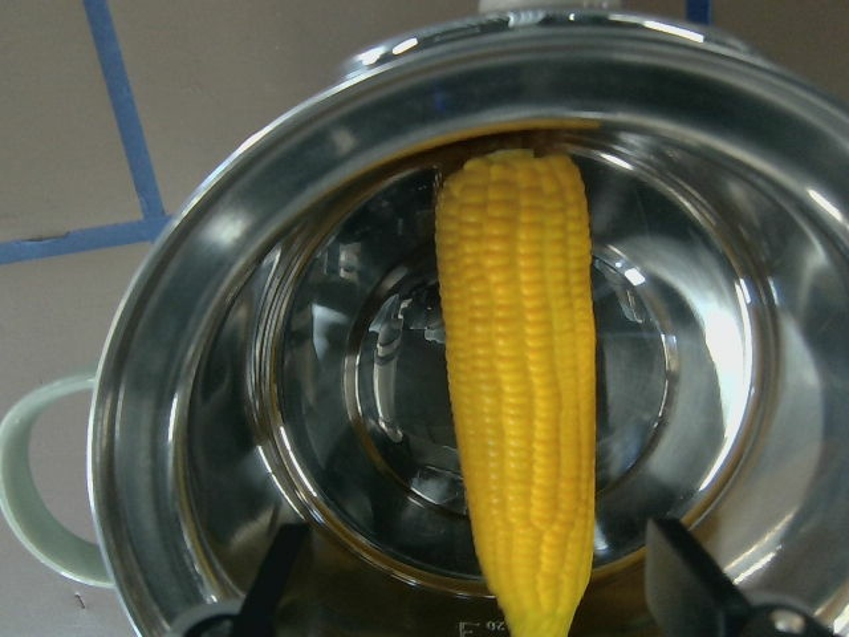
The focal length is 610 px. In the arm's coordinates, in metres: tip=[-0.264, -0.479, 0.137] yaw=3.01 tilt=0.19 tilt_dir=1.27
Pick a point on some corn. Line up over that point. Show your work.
Corn: at (511, 211)
Going straight down, the gripper lands at: (469, 456)
Error right in the picture: about 0.010 m
Error up in the picture: about 0.081 m
Picture right, in the arm's axes = (cos(yaw), sin(yaw)) = (cos(3.01), sin(3.01)) = (-0.991, 0.131)
Picture up, in the arm's axes = (-sin(yaw), cos(yaw)) = (-0.131, -0.991)
Move = error right * picture right + error up * picture up = 0.010 * (-0.991, 0.131) + 0.081 * (-0.131, -0.991) = (-0.021, -0.079) m
New position = tip + move = (-0.264, -0.479) + (-0.021, -0.079) = (-0.285, -0.558) m
Length of the move = sqrt((-0.021)^2 + (-0.079)^2) = 0.082 m
Lined up to begin with (within 0.02 m)? 0.082 >= 0.02, so no
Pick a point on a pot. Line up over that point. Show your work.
Pot: at (269, 385)
Going straight down, the gripper lands at: (469, 456)
Error right in the picture: about -0.072 m
Error up in the picture: about 0.016 m
Picture right, in the arm's axes = (cos(yaw), sin(yaw)) = (cos(3.01), sin(3.01)) = (-0.991, 0.131)
Picture up, in the arm's axes = (-sin(yaw), cos(yaw)) = (-0.131, -0.991)
Move = error right * picture right + error up * picture up = -0.072 * (-0.991, 0.131) + 0.016 * (-0.131, -0.991) = (0.069, -0.025) m
New position = tip + move = (-0.264, -0.479) + (0.069, -0.025) = (-0.195, -0.504) m
Length of the move = sqrt(0.069^2 + (-0.025)^2) = 0.073 m
Lined up to begin with (within 0.02 m)? 0.073 >= 0.02, so no
